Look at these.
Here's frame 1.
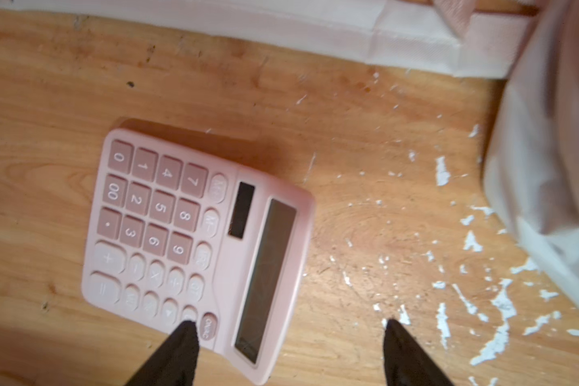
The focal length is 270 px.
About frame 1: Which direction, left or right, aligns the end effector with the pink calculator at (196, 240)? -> Left.
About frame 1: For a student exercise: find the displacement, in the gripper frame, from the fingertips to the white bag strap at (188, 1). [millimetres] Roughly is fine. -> Left 62mm / up 105mm / forward 145mm.
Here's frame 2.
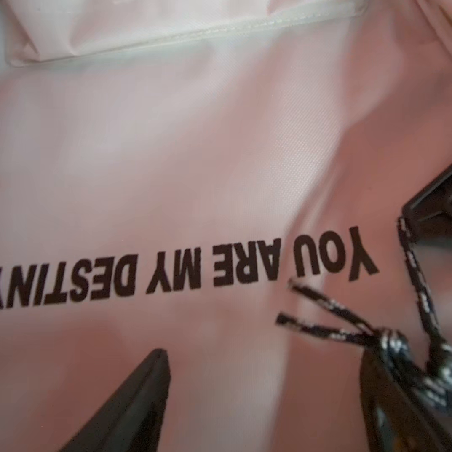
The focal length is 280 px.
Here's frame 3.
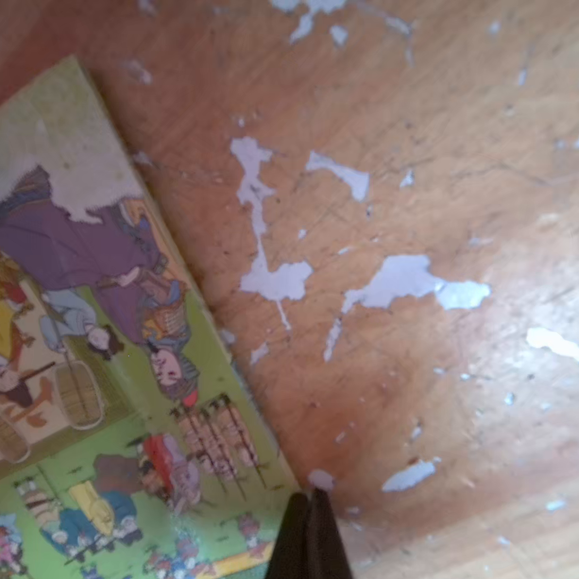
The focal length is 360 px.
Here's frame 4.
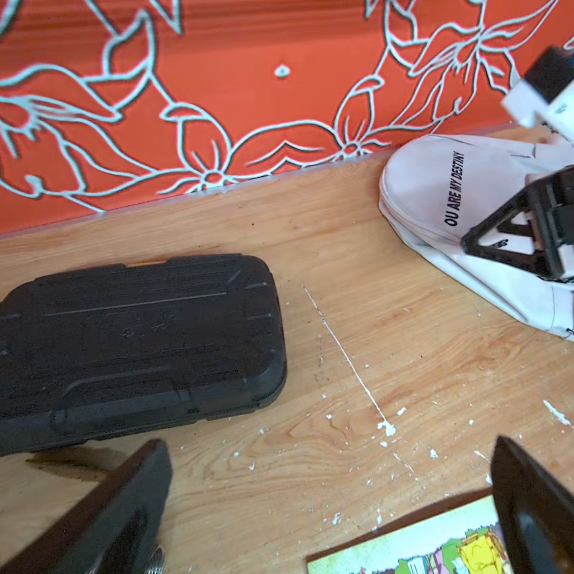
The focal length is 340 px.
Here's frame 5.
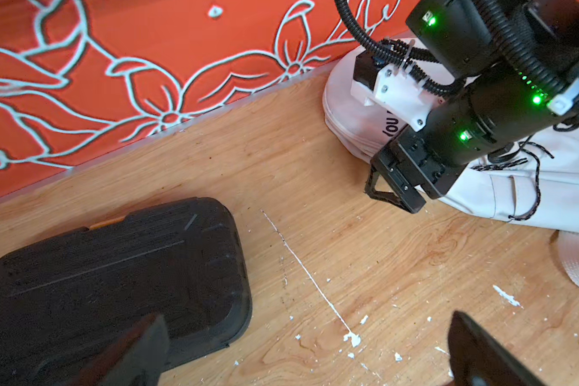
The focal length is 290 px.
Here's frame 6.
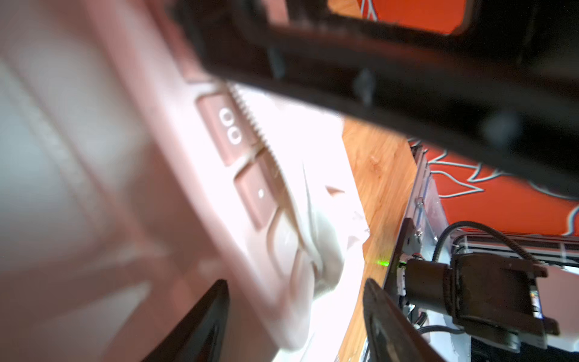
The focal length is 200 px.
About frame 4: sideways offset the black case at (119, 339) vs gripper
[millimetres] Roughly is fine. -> Left 173mm.
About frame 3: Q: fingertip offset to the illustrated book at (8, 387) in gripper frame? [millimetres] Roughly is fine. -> Left 79mm / up 26mm / forward 17mm.
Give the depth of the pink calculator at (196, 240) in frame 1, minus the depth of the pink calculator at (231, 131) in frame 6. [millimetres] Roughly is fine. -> 115mm.
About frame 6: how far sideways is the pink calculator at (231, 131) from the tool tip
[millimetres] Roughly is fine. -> Left 18mm.
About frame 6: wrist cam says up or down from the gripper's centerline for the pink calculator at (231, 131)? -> Up.
